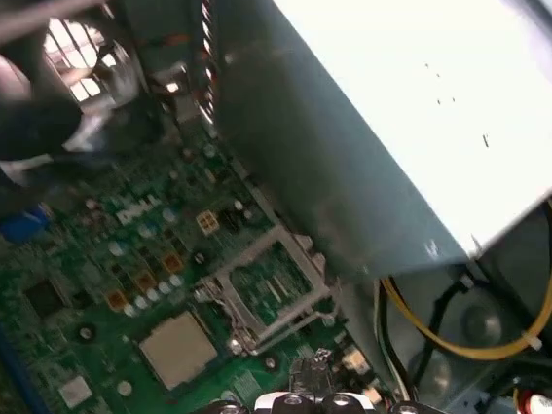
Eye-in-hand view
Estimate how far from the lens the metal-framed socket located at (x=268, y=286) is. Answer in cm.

23.8 centimeters.

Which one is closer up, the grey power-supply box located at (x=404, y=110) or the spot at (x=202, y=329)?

The grey power-supply box located at (x=404, y=110).

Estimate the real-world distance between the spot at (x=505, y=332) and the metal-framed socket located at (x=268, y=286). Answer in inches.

6.7 inches.

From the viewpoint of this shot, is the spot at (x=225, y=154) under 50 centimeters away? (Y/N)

Y.

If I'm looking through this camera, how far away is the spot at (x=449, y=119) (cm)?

11.7 centimeters.

